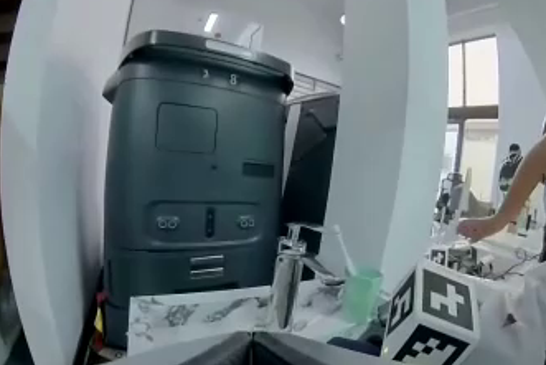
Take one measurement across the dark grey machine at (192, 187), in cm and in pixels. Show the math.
Real size ≈ 50.5 cm
Endpoints: (107, 187), (282, 189)
Apparent size = √((282 - 107)² + (189 - 187)²) = 175 px
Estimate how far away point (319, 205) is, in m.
0.949
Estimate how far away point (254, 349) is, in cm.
9.5
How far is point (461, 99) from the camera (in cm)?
396.6
